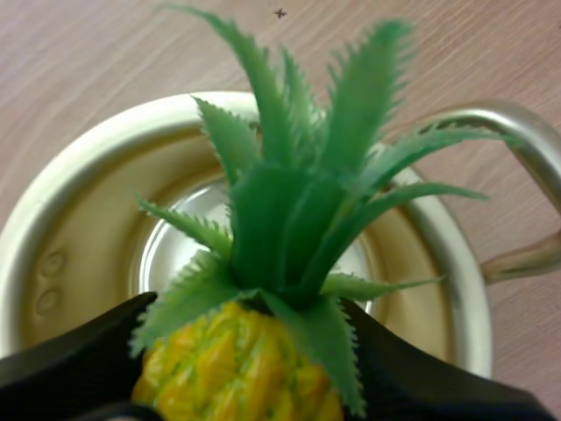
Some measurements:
Question: Depth of the pot near 53,210 from the viewer (millimetres)? Tell me briefly.
Answer: 110 millimetres from the camera.

Question: Give me the direct distance from the spot at 300,46 to the pot near 53,210. Measure in millimetres. Tell me briefly.
Answer: Straight line: 132 millimetres.

Question: need distance the spot at 495,15 to the spot at 448,328
Measure in millimetres. Tell me briefly.
Answer: roughly 152 millimetres

Question: How far off is the spot at 15,24 from the spot at 301,30 (millimetres)? Tell me briefly.
Answer: About 151 millimetres, straight-line.

Question: From the camera's point of view, which is nearer: the spot at 448,328 or the spot at 103,34? Answer in a sentence.
Answer: The closer one is the spot at 448,328.

Question: What's the range from the camera to the spot at 11,247 (millimetres)? Answer in a sentence.
Answer: The spot at 11,247 sits about 109 millimetres away.

Question: How far do you reckon the spot at 103,34 is from the spot at 11,247 (millimetres)? Answer in a sentence.
Answer: I get 124 millimetres.

